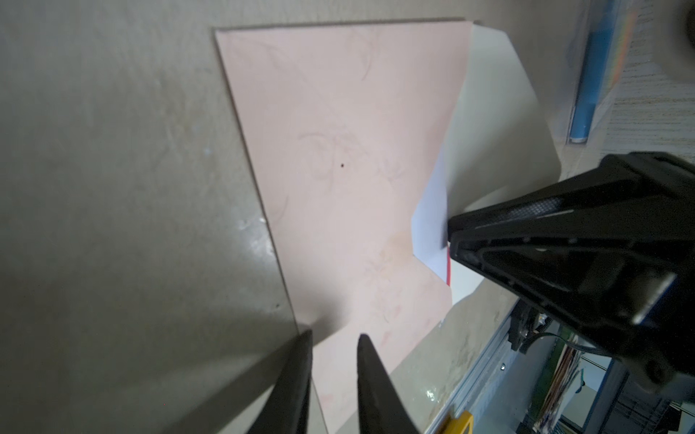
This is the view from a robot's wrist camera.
how far away is pixel (187, 347) from the camera in this shot
Answer in cm. Answer in JSON.
Answer:
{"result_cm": 7.0}
Compute the depth of pixel (409, 216) in camera coordinates. Answer in cm. Answer in JSON.
Answer:
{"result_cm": 11.7}
Find the distance between pixel (236, 244) and the camera. Answer in cm. Answer in JSON.
Answer:
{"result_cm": 7.1}
Which is the far one, pixel (169, 87) or pixel (310, 293)? Answer in JSON.
Answer:
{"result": "pixel (310, 293)"}
Camera-to-pixel (109, 46) range? Answer in cm. Answer in JSON.
Answer:
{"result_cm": 4.7}
Depth reading at pixel (430, 103)? Answer in cm. Answer in JSON.
Answer:
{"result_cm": 10.5}
Q: distance between pixel (310, 293) and pixel (187, 347)? Answer in cm. Answer in JSON.
Answer:
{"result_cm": 4.1}
